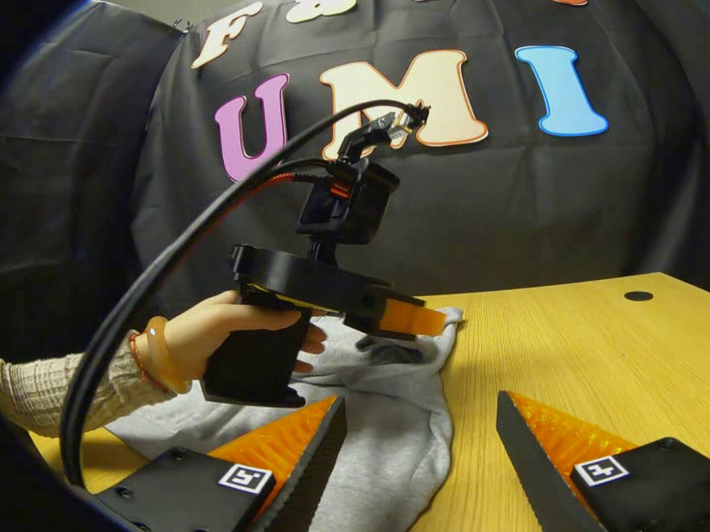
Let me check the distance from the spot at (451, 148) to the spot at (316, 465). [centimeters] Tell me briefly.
roughly 64.6 centimeters
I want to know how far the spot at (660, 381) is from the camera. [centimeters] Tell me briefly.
About 16.8 centimeters.
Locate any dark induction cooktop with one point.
No dark induction cooktop in view, so I can't say.
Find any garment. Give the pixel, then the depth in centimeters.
(388, 446), 20.6 centimeters
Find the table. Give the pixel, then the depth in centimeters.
(669, 368), 17.7 centimeters
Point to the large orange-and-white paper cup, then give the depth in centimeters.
I don't see a large orange-and-white paper cup.
